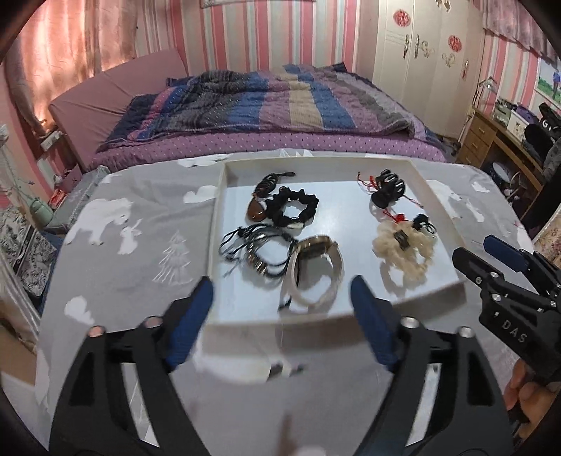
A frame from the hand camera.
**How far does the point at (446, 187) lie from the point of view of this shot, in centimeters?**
34.3 centimeters.

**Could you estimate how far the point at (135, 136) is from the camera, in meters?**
1.009 meters.

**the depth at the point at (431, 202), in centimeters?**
28.7 centimeters.

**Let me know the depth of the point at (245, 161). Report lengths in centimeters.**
31.9 centimeters.

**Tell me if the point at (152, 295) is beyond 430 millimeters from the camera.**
No.

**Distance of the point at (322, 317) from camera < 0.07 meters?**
No.

